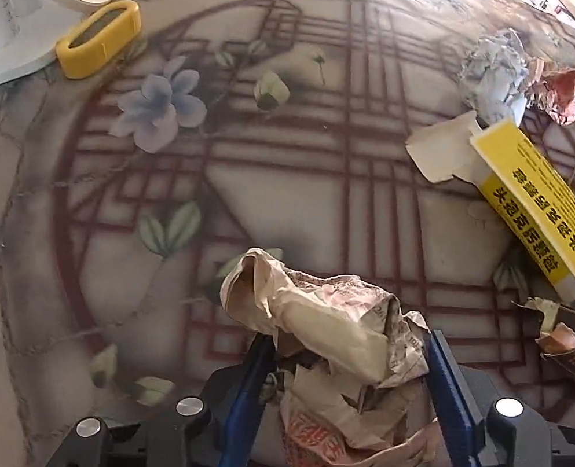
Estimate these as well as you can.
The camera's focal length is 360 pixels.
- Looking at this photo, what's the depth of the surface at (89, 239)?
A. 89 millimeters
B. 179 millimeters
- B
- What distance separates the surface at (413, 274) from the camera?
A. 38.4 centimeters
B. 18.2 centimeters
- B
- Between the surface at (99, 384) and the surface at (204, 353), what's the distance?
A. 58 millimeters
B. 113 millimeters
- A
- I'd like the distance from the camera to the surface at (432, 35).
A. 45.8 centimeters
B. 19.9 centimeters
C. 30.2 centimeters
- C
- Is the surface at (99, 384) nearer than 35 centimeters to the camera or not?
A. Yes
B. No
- A
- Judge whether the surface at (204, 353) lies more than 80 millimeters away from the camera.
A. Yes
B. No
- A
